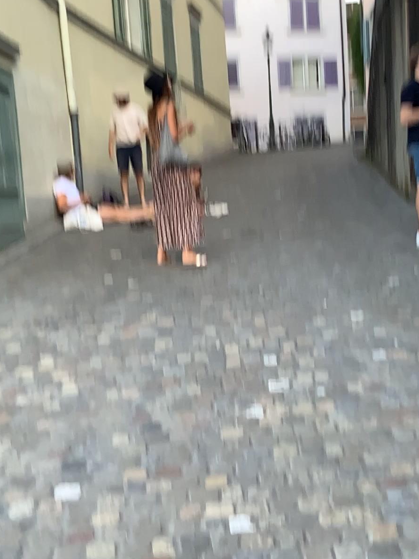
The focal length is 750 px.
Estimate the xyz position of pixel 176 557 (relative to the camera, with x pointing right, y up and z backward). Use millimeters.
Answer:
(-99, -846, -2285)

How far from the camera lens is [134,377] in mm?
3752

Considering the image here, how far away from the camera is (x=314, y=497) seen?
8.51ft

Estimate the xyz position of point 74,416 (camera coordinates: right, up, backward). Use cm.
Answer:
(-60, -61, -337)

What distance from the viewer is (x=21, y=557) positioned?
2.33 metres

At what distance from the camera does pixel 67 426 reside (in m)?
3.27

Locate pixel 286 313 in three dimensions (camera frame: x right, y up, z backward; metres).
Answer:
(0.46, -0.21, -4.49)

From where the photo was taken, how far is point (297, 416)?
3.24 meters

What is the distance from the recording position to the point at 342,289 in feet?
16.2

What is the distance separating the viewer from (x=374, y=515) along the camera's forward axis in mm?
2449

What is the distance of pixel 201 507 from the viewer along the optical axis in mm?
2560

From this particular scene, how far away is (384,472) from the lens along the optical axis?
2722 millimetres
